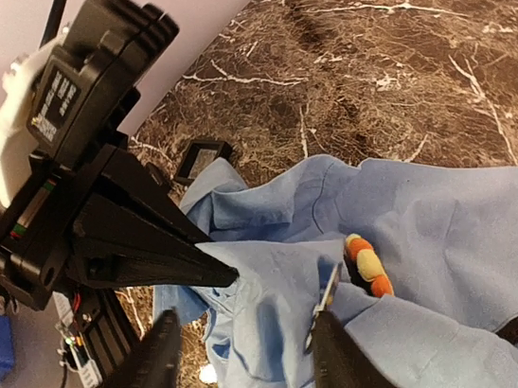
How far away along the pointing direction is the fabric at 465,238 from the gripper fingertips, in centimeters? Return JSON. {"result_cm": 12.1}
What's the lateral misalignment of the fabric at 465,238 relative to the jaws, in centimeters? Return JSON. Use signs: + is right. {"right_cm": 19.1}
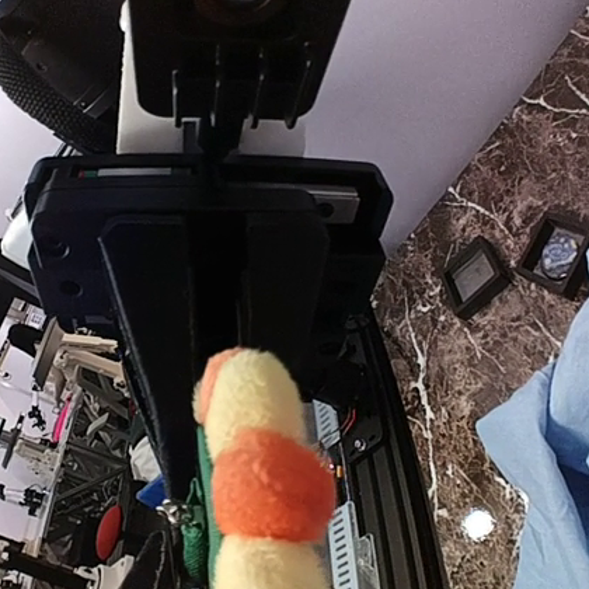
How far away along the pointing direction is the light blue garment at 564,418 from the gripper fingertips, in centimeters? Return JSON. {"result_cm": 12.6}
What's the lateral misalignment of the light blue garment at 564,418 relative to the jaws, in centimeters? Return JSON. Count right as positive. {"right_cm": 20.9}
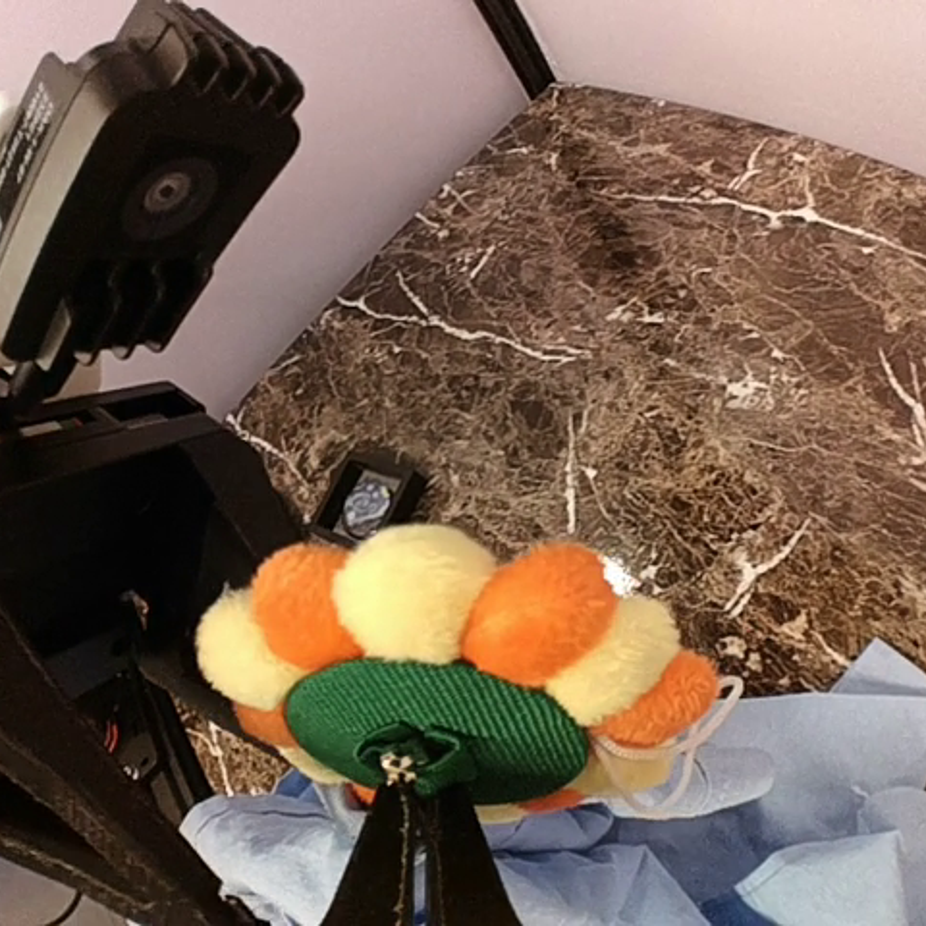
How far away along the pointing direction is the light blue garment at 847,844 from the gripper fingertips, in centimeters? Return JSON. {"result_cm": 4.4}
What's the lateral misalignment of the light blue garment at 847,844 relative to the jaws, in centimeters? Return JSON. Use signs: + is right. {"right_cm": 16.2}
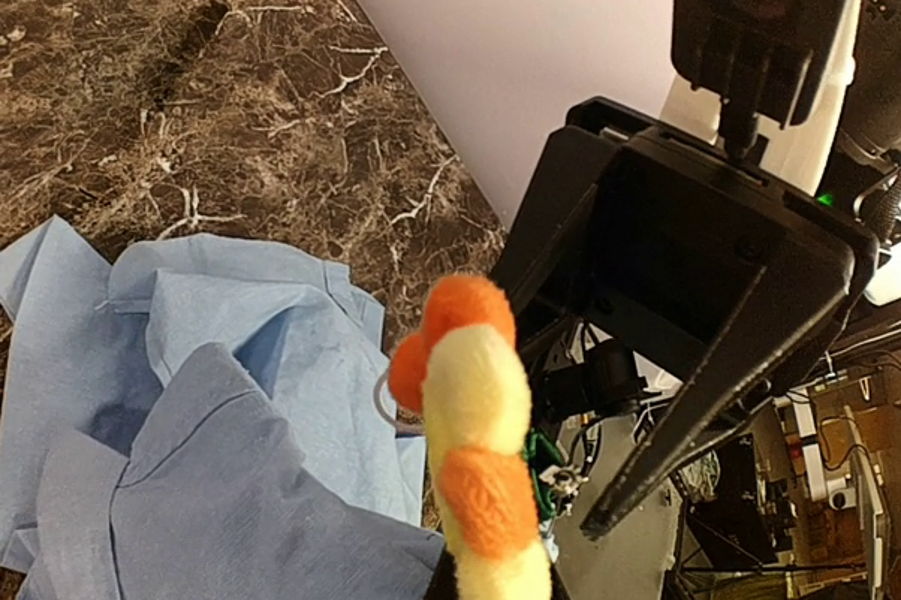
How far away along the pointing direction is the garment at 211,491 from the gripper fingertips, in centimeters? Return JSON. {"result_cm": 3.4}
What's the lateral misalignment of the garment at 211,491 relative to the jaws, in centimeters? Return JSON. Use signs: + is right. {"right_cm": -8.2}
